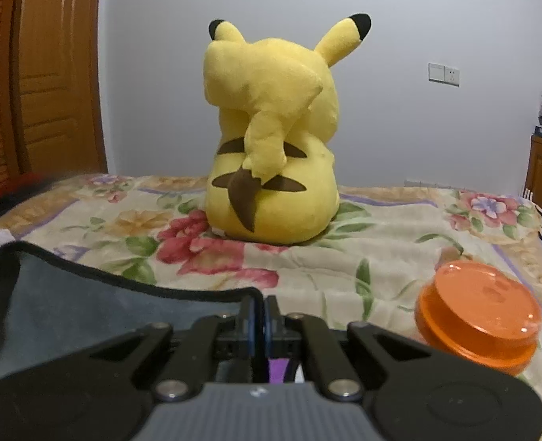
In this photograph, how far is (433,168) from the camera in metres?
1.29

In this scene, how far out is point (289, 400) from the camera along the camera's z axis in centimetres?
5.2

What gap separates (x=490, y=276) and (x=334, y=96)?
1.414ft

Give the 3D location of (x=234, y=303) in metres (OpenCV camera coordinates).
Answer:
(-0.020, 0.046, 0.157)

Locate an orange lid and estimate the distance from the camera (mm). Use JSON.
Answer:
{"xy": [479, 314], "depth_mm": 109}

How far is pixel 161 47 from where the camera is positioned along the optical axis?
1.34m

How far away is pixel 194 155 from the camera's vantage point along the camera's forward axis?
1557 millimetres

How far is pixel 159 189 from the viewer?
0.75 meters

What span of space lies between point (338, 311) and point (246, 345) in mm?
269

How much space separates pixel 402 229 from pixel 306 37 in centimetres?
111.1

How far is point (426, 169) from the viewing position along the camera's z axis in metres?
1.31

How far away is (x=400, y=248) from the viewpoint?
1.504 feet

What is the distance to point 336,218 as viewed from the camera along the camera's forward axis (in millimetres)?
577

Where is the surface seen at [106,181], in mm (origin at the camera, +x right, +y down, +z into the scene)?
(-495, -124, 786)

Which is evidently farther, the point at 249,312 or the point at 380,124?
the point at 380,124

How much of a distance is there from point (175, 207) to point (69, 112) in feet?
4.22

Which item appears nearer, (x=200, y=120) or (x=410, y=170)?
(x=410, y=170)

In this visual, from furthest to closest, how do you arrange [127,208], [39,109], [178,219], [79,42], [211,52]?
[79,42] → [39,109] → [127,208] → [178,219] → [211,52]
